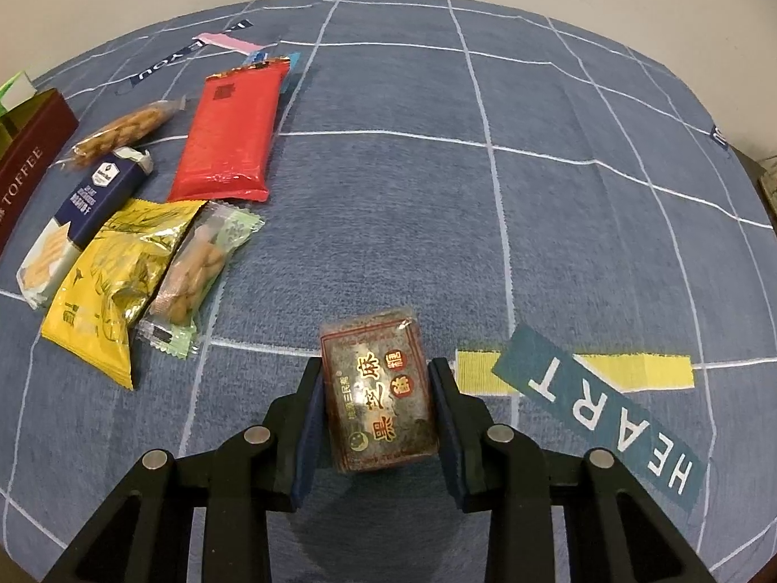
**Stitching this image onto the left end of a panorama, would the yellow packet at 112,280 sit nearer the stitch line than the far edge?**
no

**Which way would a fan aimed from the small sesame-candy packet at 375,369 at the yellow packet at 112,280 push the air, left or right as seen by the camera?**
left

